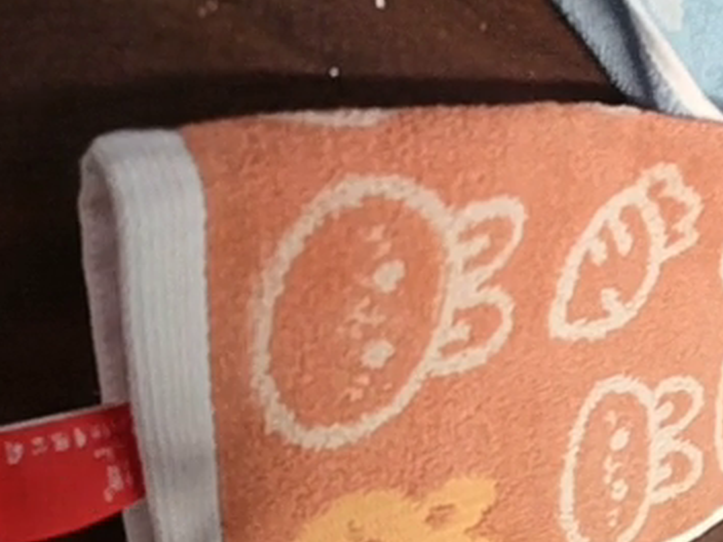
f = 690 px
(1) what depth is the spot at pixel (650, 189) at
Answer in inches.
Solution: 6.6 inches.
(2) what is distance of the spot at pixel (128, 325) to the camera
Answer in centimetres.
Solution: 9.2 centimetres.
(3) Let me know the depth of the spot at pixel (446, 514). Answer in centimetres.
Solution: 14.0 centimetres.
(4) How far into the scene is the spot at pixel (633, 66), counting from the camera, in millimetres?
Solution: 170 millimetres.
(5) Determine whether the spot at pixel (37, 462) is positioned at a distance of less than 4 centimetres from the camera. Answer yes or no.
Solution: No.
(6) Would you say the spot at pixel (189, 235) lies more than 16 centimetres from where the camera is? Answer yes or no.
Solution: No.
